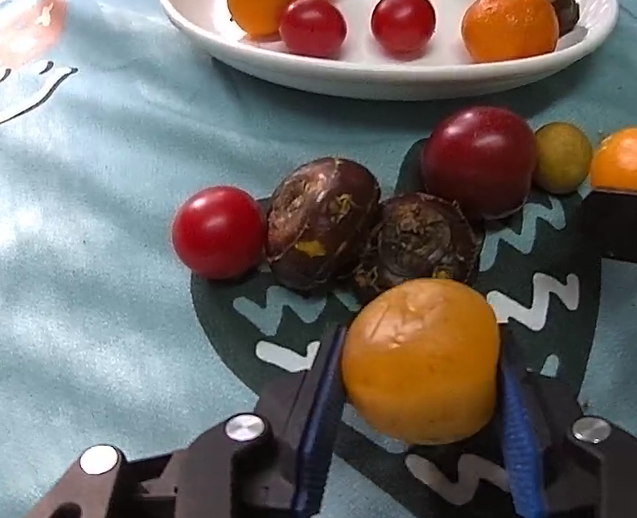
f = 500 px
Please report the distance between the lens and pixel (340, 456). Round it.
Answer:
about 13 cm
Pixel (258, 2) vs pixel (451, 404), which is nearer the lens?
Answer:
pixel (451, 404)
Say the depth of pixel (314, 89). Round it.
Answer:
about 19 cm
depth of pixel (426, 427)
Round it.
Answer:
about 10 cm
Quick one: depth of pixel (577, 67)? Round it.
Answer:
about 22 cm
